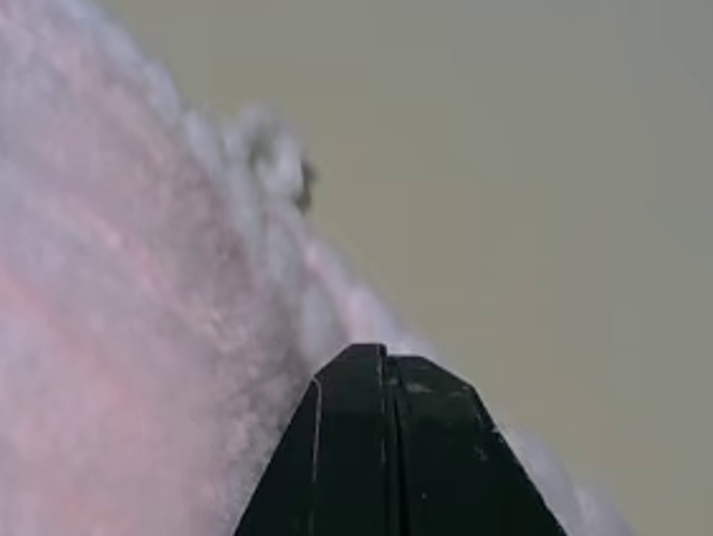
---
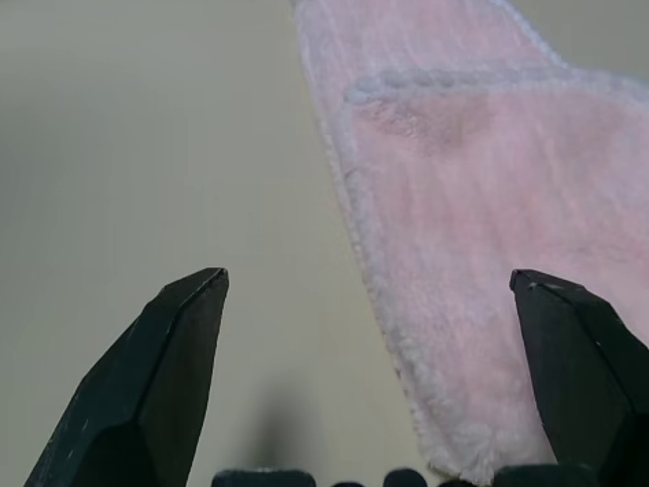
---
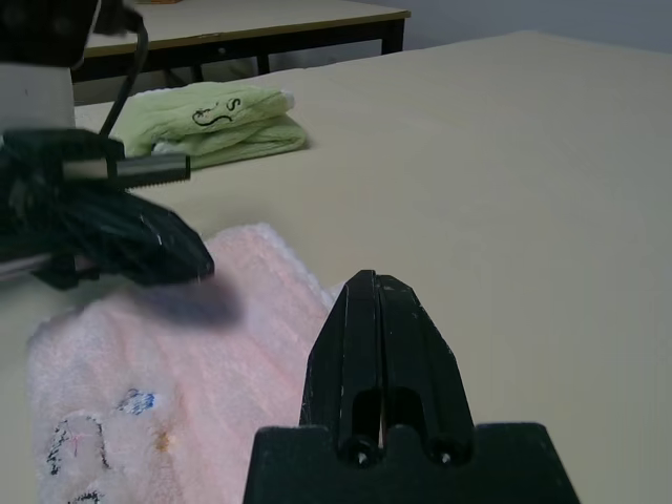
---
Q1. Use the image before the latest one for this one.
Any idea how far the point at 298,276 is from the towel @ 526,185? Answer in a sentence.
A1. distance from the point at 298,276 to the towel @ 526,185 is roughly 88 mm

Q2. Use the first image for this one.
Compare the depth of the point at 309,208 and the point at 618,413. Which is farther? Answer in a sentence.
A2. Of the pair the point at 309,208 and the point at 618,413, the one farther out is the point at 309,208.

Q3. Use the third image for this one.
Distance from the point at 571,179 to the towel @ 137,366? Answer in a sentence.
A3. The segment joining the towel @ 137,366 and the point at 571,179 has a length of 372 mm.

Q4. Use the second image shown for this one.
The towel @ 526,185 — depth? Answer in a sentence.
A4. The picture puts the towel @ 526,185 at a depth of 195 mm.

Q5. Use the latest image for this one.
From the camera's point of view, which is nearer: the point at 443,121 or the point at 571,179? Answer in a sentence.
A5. Between the point at 443,121 and the point at 571,179, the one closer to the camera is the point at 571,179.

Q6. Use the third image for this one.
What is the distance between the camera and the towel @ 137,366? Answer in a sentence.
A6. From the look of it, the towel @ 137,366 is 191 mm from the camera.

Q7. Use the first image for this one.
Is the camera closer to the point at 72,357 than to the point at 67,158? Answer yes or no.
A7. yes

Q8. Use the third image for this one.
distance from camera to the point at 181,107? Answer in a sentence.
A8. The camera sees the point at 181,107 at a depth of 399 mm.

